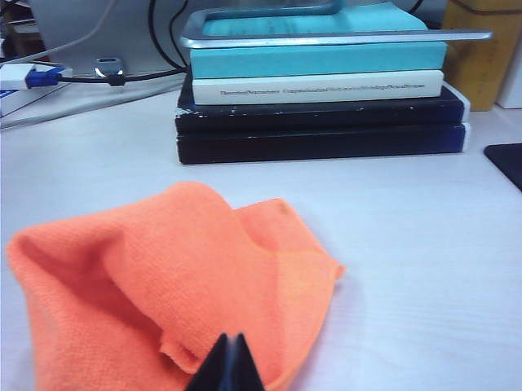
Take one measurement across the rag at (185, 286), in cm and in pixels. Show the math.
Physical size ≈ 16.8 cm
Edges: (21, 286), (333, 286)
Apparent size = 333 − 21 = 312 px
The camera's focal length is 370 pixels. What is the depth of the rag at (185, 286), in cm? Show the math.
Distance = focal length × physical size / apparent size = 370 × 16.8 / 312 = 19.9 cm
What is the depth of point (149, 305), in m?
0.182
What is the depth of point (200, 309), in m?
0.185
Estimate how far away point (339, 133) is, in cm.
37.2
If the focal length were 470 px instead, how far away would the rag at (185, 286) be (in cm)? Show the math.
Distance = focal length × physical size / apparent size = 470 × 16.8 / 312 = 25.3 cm
